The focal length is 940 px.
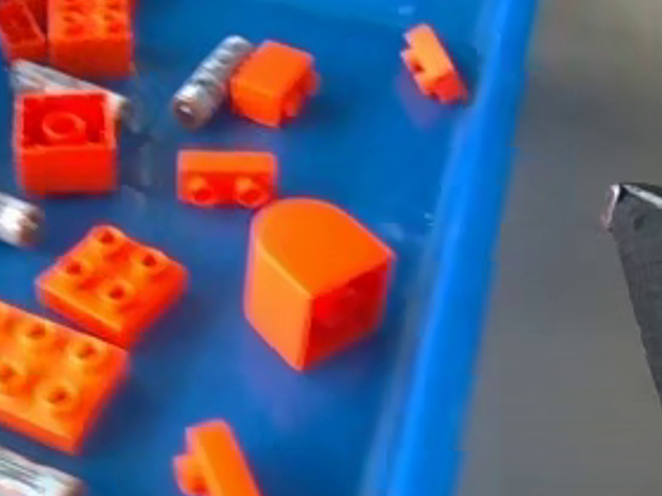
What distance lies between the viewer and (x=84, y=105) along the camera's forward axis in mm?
287

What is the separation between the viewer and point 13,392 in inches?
8.72

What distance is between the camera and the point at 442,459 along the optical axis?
176 millimetres

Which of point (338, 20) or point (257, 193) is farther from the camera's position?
point (338, 20)

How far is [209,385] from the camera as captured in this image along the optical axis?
0.789 ft

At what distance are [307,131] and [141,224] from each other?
71 mm

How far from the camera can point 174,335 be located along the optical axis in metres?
0.251

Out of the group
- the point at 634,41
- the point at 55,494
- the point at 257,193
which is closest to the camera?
the point at 55,494

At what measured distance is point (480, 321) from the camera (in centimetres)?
20.1

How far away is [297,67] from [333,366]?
0.114 metres

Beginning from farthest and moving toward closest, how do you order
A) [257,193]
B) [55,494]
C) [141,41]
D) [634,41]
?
[634,41]
[141,41]
[257,193]
[55,494]

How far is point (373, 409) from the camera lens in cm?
24.2

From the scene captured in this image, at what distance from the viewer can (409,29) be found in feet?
1.192

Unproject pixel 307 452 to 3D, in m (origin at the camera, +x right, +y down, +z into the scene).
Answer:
(-0.006, 0.049, 0.231)

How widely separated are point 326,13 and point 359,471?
0.203 m

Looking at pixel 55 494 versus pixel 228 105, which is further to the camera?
pixel 228 105

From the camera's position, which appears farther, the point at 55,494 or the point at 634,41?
the point at 634,41

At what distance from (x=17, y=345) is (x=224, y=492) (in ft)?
0.222

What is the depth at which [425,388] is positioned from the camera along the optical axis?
184 mm

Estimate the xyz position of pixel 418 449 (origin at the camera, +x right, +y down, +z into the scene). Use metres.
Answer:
(0.015, 0.036, 0.175)

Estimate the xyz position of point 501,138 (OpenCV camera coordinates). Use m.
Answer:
(0.043, -0.028, 0.243)

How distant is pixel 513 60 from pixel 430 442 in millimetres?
131

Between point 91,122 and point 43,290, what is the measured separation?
0.066 meters
